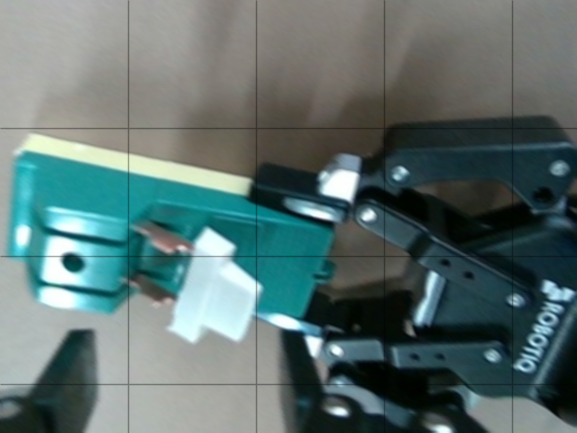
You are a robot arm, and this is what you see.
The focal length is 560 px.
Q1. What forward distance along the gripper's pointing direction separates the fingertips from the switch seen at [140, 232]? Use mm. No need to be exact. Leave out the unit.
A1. 30

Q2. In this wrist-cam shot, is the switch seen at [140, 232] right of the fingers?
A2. nope

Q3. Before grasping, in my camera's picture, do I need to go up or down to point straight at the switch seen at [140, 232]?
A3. up

